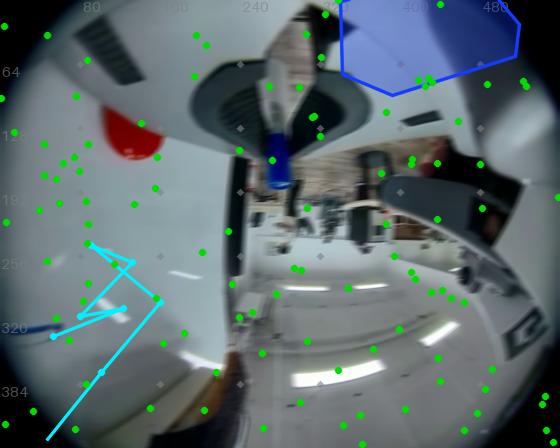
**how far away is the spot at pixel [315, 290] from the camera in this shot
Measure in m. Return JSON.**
{"value_m": 3.58}

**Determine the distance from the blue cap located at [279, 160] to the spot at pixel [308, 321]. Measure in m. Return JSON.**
{"value_m": 3.63}

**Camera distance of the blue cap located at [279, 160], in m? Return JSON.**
{"value_m": 0.09}

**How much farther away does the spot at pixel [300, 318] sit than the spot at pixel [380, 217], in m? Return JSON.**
{"value_m": 1.28}

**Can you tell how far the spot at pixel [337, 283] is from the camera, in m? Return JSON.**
{"value_m": 4.18}

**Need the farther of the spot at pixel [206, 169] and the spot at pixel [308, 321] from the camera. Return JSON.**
{"value": "spot at pixel [308, 321]"}

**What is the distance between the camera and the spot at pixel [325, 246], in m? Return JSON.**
{"value_m": 4.37}

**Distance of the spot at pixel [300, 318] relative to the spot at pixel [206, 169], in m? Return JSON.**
{"value_m": 3.67}

